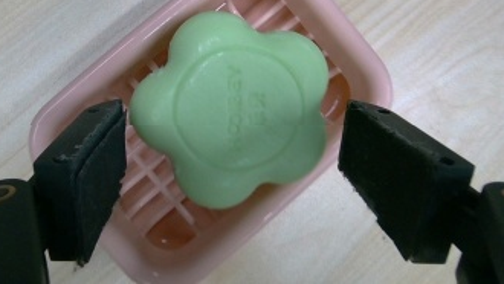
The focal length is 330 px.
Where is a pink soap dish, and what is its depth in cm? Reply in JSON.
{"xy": [170, 238], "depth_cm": 13.1}
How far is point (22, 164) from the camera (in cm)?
14.3
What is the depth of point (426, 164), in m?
0.067
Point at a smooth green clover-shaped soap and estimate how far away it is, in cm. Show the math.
Position in the image: (225, 113)
Endpoints: (182, 188), (292, 32)
Size in pixels = sqrt((292 - 182)^2 + (188 - 32)^2) = 191 px
Physical size: about 6.1 cm
Depth = focal length * physical size / size in pixels = 330 * 6.1 / 191 = 10.5 cm
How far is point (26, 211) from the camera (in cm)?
6.0
